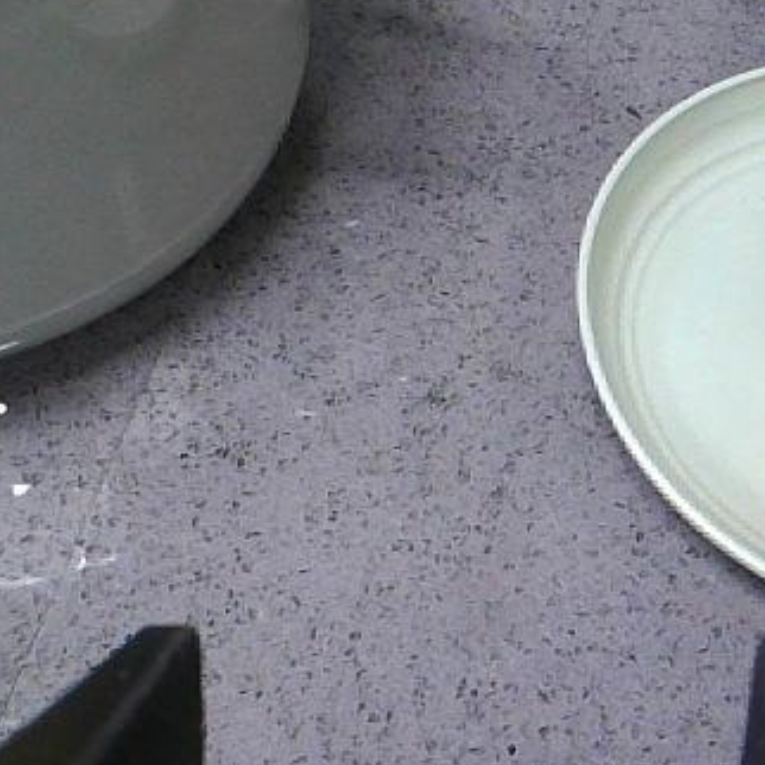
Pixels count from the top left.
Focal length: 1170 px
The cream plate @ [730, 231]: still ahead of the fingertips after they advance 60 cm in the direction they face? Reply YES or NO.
NO.
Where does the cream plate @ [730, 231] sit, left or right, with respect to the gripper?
right
